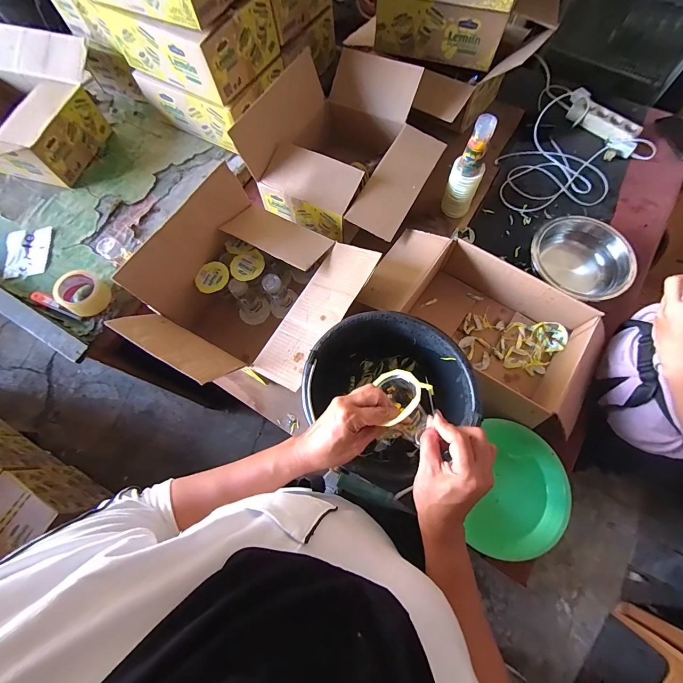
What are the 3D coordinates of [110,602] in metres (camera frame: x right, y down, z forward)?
(-0.129, 0.146, 0.185)

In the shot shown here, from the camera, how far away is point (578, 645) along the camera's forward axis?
1109 millimetres

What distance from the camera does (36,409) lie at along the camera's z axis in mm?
1386

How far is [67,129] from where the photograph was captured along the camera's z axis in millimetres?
852

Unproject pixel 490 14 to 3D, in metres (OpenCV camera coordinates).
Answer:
(0.356, -0.781, 0.789)

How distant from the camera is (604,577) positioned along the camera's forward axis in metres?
1.19

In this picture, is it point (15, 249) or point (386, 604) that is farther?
point (15, 249)

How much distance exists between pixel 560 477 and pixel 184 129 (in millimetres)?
1268

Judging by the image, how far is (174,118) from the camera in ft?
3.16

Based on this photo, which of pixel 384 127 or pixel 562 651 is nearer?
pixel 384 127

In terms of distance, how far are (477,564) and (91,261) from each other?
1575 millimetres

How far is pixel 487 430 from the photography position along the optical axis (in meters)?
0.69

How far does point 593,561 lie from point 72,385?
2.20 m

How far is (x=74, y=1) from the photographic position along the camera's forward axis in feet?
2.75

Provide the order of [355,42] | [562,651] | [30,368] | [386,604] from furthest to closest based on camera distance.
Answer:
[30,368] → [562,651] → [355,42] → [386,604]

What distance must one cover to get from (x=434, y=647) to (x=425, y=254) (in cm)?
64.6

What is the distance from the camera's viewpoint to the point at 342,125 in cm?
89.4

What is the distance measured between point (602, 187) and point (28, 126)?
149.0cm

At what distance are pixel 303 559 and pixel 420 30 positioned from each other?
45.93 inches

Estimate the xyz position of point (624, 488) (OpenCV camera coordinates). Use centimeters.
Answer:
(107.0, 55.6, 125.3)

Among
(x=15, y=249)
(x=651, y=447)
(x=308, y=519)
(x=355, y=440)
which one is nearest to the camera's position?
(x=308, y=519)

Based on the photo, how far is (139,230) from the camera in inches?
34.15

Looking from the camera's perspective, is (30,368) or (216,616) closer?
(216,616)
